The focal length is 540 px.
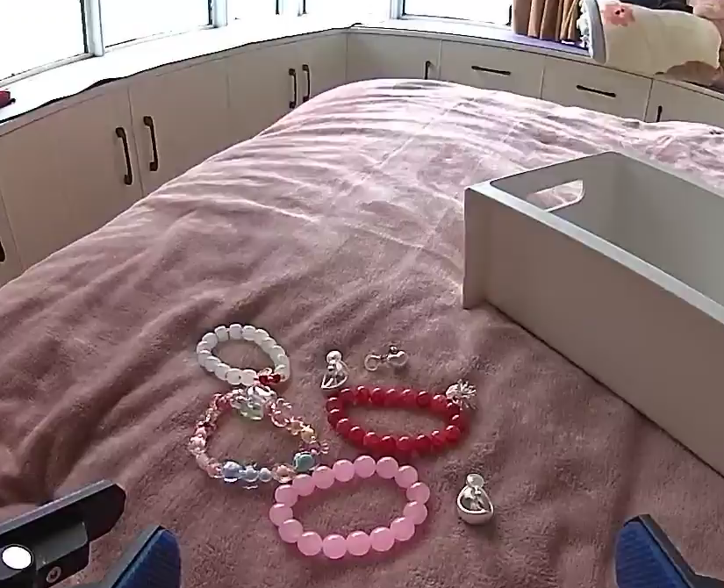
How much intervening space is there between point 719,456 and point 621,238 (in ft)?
0.811

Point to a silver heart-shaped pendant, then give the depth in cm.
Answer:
[476, 498], 25.6 cm

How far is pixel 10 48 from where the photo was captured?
126.8cm

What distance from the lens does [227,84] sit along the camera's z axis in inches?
51.82

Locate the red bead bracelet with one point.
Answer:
[397,420]

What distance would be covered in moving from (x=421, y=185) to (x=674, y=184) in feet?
0.872

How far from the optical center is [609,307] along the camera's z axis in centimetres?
29.3

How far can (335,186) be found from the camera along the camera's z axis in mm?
563

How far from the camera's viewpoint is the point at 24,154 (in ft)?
2.691

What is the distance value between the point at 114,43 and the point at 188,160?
2.701 ft

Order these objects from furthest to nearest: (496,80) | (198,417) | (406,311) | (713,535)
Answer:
1. (496,80)
2. (406,311)
3. (198,417)
4. (713,535)

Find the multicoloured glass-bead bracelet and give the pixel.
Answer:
[250, 444]

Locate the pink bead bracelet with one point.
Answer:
[350,508]

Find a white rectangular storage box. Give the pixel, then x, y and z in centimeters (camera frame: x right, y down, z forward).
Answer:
[690, 347], at (17.2, 2.3, 24.6)

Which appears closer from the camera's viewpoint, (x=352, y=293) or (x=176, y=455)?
(x=176, y=455)

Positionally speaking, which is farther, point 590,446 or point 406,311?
point 406,311

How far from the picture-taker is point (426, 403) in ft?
1.046

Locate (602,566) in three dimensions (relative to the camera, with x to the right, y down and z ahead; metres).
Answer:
(0.118, 0.131, 0.221)

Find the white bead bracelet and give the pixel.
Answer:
(243, 354)

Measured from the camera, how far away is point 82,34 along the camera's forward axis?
4.926 ft

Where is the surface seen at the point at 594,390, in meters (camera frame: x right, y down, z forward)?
(0.151, 0.060, 0.324)

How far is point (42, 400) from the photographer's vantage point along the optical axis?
313mm

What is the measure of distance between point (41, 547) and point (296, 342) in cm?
26.1
